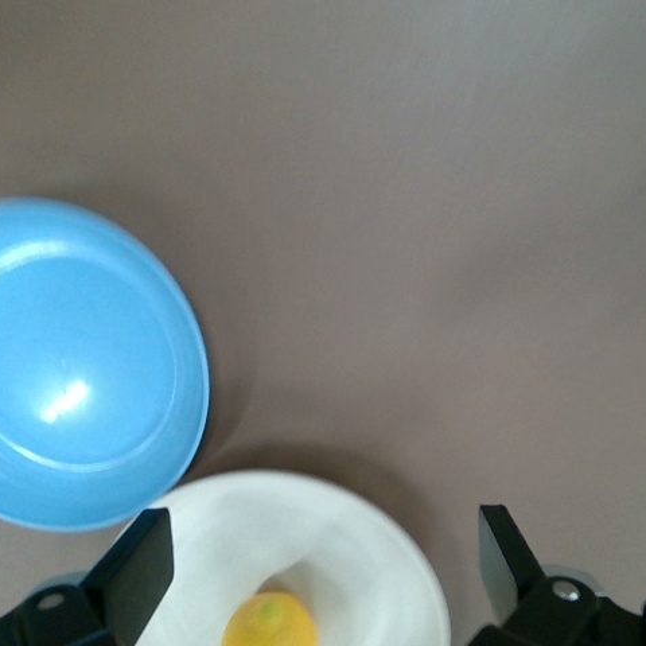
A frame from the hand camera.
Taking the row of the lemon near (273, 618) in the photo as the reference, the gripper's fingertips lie above it.
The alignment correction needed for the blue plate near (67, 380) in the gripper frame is 0.161 m to the left and 0.011 m up.
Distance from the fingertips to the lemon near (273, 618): 0.184 m.
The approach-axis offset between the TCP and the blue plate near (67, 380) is 0.146 m.
